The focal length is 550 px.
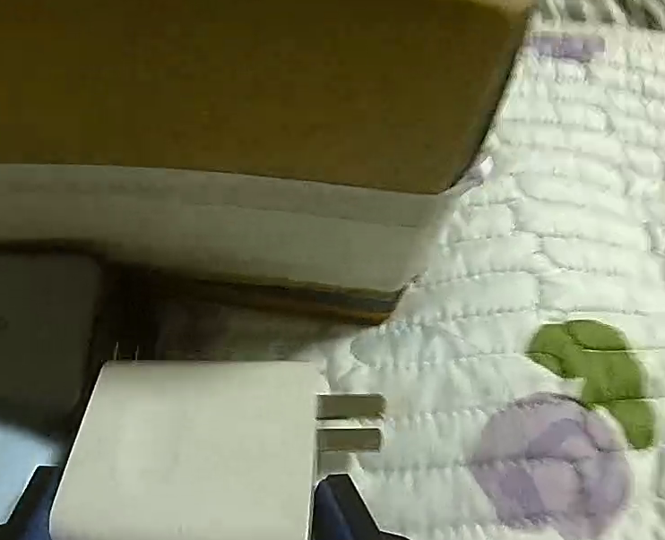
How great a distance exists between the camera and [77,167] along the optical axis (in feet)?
0.322

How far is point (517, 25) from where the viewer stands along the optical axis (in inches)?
2.79

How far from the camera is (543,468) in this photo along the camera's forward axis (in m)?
0.128

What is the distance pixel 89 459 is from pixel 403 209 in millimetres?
81

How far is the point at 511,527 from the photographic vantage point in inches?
4.70

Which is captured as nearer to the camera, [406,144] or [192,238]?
[406,144]

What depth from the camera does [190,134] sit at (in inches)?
3.61

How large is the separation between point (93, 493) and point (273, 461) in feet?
0.119

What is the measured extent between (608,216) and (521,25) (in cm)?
13.5

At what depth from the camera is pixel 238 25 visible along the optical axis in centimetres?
7.3

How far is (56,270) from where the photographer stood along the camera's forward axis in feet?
0.387

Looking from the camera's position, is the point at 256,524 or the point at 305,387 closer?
the point at 256,524

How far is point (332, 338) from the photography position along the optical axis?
14.7 cm

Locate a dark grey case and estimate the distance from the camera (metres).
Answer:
(3, 338), 0.114 metres

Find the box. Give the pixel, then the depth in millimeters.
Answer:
(106,69), 79 millimeters

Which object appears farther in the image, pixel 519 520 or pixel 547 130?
pixel 547 130

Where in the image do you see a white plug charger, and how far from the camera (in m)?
[195, 472], 0.099 m

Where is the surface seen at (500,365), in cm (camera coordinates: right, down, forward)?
(4.6, 2.4, 14.3)

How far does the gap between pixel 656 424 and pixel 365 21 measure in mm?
134

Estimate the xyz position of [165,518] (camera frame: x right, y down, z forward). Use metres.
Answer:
(-0.030, 0.046, 0.092)
